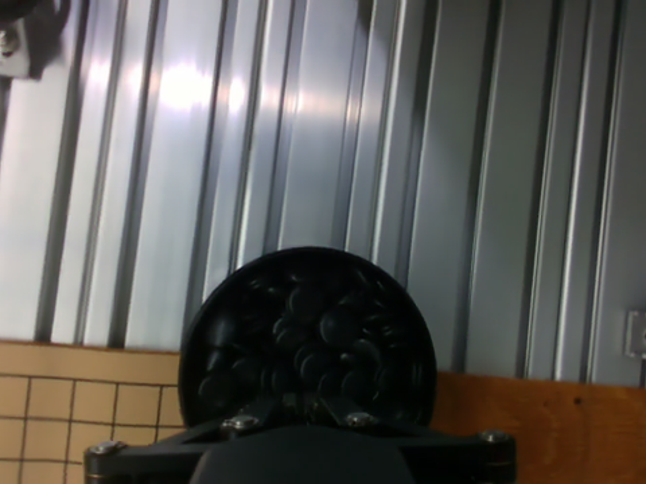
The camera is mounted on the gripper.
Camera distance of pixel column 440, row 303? The z-distance from the camera to pixel column 440, row 303 is 36.7 centimeters.
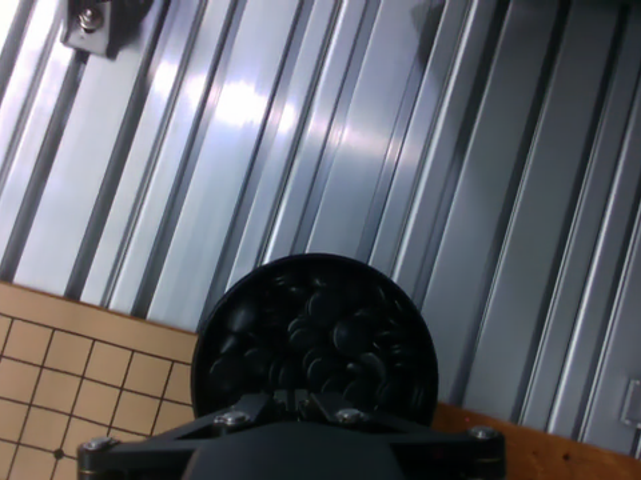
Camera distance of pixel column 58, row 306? The z-distance from the camera to pixel column 58, row 306 is 34.8 centimeters.
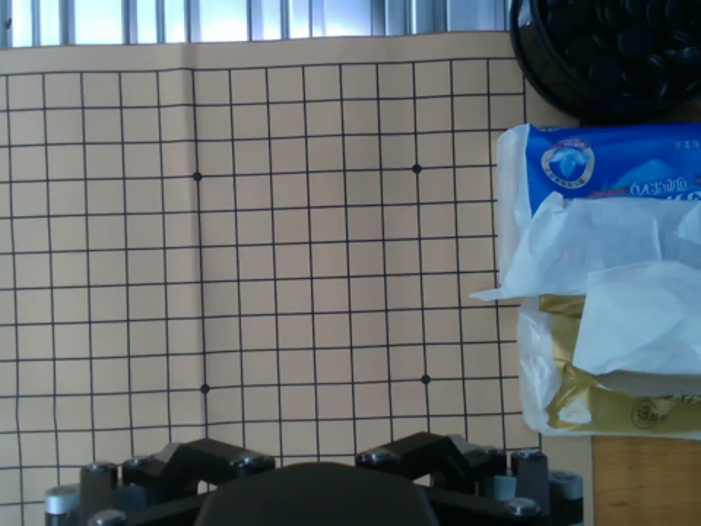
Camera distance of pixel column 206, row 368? The z-distance from the camera to pixel column 206, row 368 is 41.7 centimeters.
